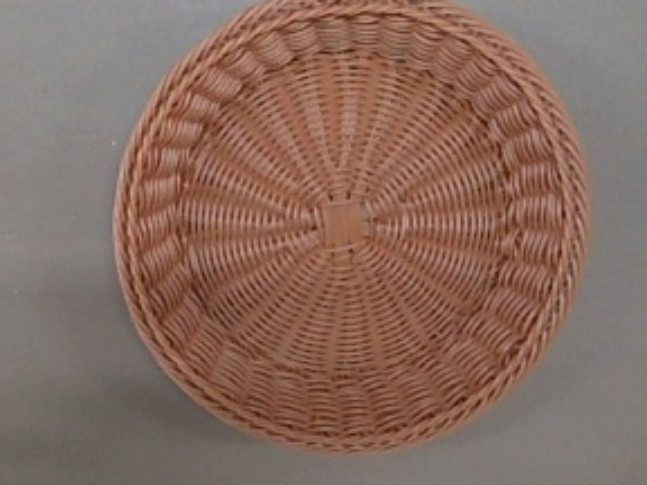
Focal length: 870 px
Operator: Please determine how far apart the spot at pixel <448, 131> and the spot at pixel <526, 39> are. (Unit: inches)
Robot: 3.1
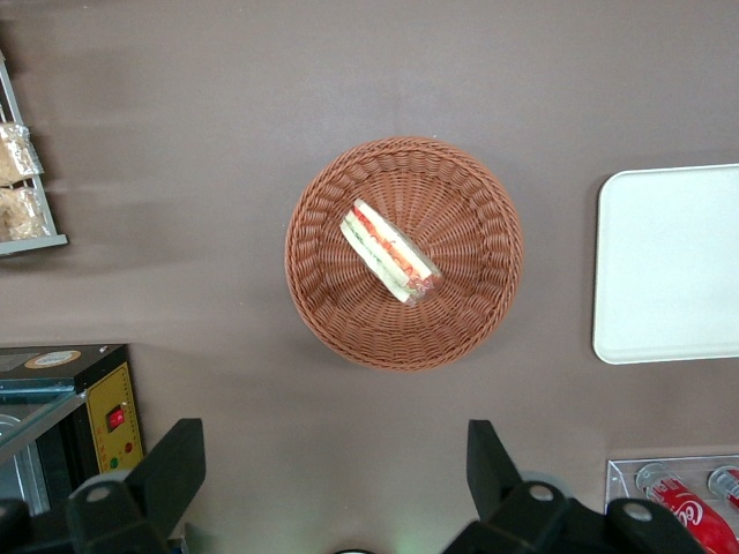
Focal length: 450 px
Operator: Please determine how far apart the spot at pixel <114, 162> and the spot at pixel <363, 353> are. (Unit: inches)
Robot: 16.2
